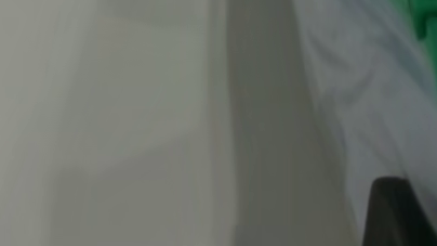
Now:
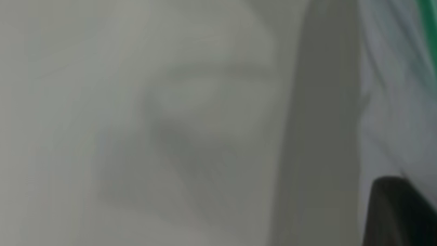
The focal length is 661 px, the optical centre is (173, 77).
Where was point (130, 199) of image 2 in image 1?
[47, 201]
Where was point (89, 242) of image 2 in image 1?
out of view
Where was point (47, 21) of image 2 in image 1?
out of view
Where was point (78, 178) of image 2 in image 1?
out of view
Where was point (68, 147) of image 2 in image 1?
out of view
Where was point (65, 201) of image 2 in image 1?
out of view
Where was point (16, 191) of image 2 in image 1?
out of view
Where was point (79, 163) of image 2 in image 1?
out of view
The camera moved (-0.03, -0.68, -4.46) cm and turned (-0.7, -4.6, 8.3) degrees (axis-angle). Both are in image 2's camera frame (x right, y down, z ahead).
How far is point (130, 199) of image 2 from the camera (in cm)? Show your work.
Same point in image 1: (47, 201)
Lens distortion: small
Without the rotation = (47, 201) rotated by (0.7, 4.6, -8.3) degrees = (120, 204)
Parallax in x = 120 - 130 = -10 px
Pixels from centre = 120 - 173 = -53 px
Depth = (focal length * move right - pixels from centre * move ahead) / parallax = (661 * (-0.03) - (-53) * (-4.46)) / (-10) = (-19.83 - 236.38) / (-10) = -256.21 / (-10) = 25.6 cm
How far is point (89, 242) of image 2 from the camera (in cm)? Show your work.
Same point in image 1: out of view, so can't triangulate
Depth by eye: about 25.3 cm
